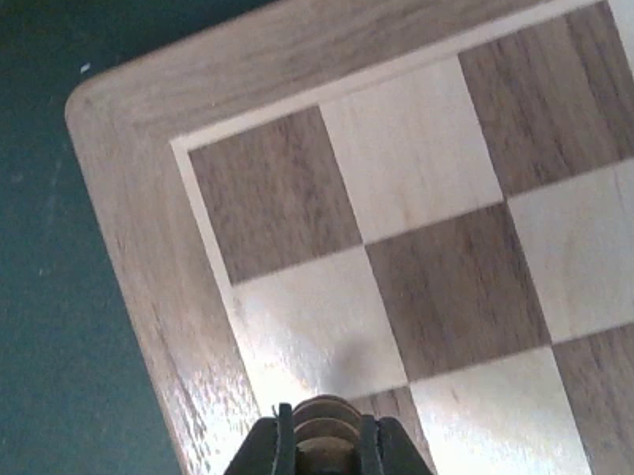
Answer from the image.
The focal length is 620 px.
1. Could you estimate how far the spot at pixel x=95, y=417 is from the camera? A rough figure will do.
17 cm
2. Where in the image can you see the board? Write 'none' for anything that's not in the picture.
x=148, y=233
